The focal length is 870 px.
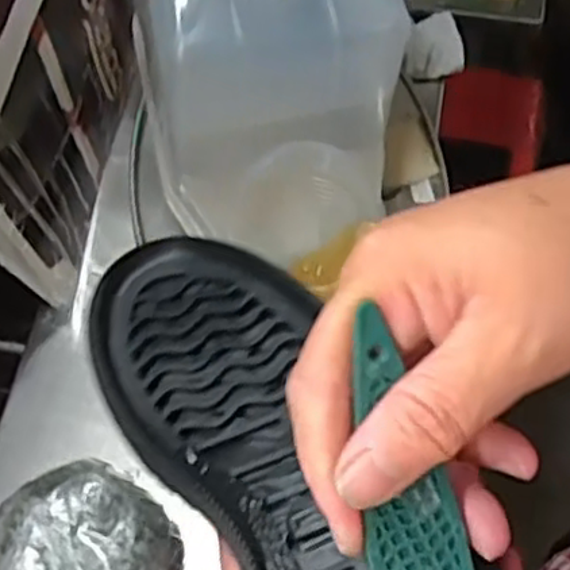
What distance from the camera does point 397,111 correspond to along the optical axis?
2.008 feet

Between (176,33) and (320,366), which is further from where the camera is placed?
(176,33)

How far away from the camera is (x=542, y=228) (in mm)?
217

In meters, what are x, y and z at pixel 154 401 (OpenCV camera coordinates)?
(-0.051, 0.046, 0.346)

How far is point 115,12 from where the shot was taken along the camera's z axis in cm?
60.7

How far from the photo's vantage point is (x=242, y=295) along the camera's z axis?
37.3 cm

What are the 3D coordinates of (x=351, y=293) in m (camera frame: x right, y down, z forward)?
(0.017, 0.002, 0.225)

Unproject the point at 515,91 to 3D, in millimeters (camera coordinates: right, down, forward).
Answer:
(236, -198, 885)

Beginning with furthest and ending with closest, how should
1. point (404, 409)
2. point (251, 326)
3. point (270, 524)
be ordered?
point (251, 326) > point (270, 524) > point (404, 409)

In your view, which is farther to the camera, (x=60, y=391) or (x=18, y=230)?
(x=60, y=391)

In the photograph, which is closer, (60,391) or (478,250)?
(478,250)

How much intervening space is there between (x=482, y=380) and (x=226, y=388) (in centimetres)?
15.6

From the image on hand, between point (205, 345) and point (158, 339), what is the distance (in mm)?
21

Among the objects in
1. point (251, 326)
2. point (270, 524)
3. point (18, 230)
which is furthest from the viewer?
point (18, 230)

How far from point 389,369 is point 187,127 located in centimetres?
29.1

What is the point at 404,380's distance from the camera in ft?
0.71

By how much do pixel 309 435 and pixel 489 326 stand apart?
0.05 metres

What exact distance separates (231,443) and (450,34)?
41.2 cm

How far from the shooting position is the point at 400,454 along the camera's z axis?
0.701 feet

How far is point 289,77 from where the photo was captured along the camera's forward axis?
467mm

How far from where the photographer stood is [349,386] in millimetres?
224

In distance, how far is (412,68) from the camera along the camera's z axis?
63.1cm

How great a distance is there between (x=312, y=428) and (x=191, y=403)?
5.05 inches
